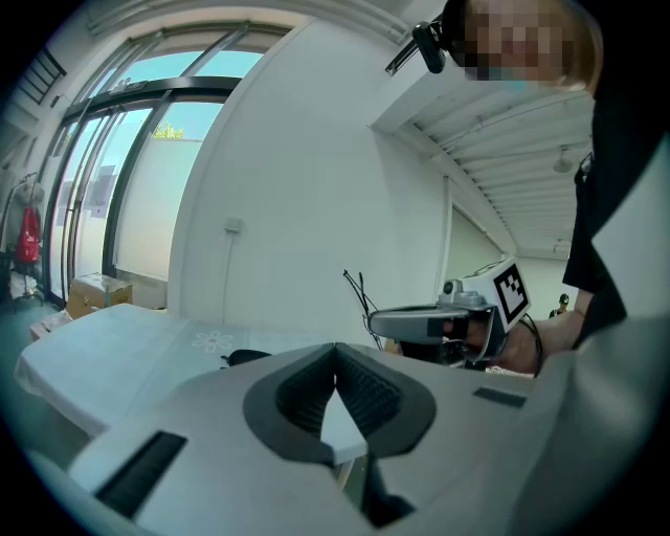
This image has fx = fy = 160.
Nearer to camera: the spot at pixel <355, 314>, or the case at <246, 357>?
the case at <246, 357>
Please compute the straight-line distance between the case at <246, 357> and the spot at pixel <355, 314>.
about 88.3 cm
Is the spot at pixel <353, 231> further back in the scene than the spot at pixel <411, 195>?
no
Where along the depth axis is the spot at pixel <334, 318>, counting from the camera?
about 112.5 cm
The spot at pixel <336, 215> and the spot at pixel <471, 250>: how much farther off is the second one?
about 101.3 cm
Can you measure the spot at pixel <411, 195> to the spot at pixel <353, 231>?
about 74.4 cm
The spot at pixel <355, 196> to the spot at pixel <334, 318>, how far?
about 92.1 cm
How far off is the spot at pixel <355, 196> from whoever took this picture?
about 111.2 cm
